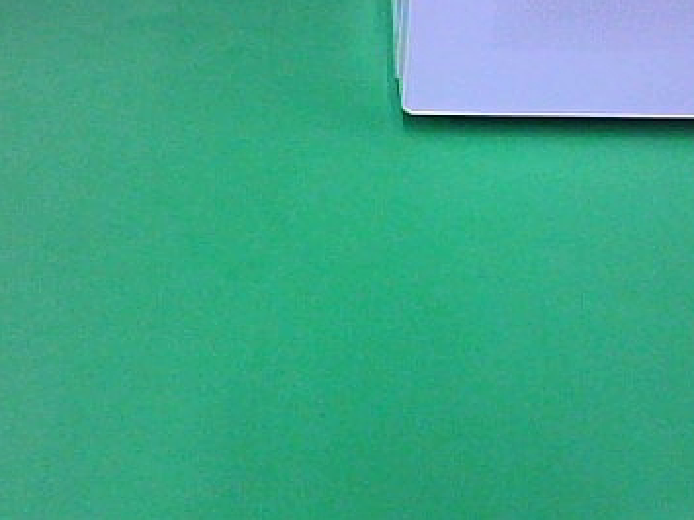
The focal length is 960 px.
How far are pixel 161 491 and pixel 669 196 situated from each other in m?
0.297

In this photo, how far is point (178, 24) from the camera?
61.1 cm

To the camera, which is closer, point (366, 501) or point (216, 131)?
point (366, 501)

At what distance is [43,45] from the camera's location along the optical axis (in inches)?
23.60

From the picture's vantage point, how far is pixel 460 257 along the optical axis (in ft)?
1.588

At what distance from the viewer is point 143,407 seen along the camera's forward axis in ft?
1.409

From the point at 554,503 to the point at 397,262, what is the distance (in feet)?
0.461

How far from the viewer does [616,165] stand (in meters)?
0.524

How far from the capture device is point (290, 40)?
0.599 meters

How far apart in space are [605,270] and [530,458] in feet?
0.370

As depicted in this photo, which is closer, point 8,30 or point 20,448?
point 20,448

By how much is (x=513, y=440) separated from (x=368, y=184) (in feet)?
0.541

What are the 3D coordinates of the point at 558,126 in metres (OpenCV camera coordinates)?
(0.119, -0.076, 0.545)

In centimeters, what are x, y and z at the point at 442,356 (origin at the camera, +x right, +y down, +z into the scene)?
(4.4, 4.4, 44.6)

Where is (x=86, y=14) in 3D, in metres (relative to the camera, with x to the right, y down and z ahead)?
(-0.169, -0.159, 0.620)

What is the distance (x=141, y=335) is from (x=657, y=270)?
0.826 feet

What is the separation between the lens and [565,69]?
1.667 feet

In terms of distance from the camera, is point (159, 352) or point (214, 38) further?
point (214, 38)

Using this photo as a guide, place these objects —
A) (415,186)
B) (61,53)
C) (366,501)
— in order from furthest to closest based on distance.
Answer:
(61,53) > (415,186) > (366,501)

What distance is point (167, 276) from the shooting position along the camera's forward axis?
478 millimetres

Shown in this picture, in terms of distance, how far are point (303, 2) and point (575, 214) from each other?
240 mm

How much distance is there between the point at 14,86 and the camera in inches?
22.62

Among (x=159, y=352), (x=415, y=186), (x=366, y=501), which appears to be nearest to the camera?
(x=366, y=501)
